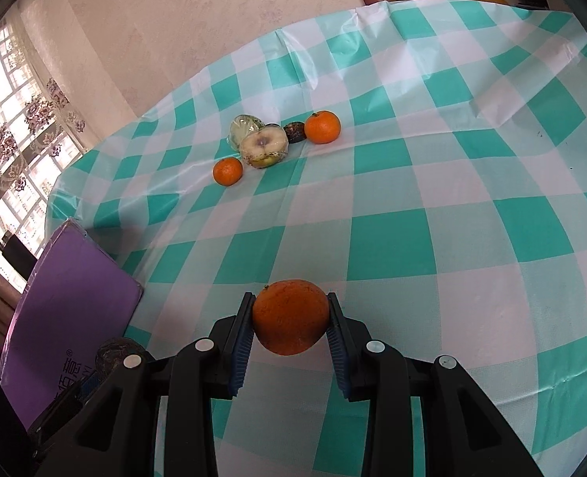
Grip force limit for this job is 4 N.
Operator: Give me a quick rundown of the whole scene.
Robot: A black two-finger gripper has a round orange fruit between its fingers, above a table with a green and white checked cloth. Farther back on the cloth is a loose group of round items, including two more orange ones. A purple box-like object is at the left edge, with a patterned curtain behind it.
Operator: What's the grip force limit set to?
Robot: The grip force limit is 4 N.
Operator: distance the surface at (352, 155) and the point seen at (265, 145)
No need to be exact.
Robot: 109 mm.
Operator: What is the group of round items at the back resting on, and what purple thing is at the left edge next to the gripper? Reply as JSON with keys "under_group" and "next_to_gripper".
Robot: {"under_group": "checked cloth", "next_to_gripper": "purple box-like object"}
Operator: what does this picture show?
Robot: It shows a robot gripper with an orange fruit between its fingers over a checked tablecloth, with a few more round items farther back.
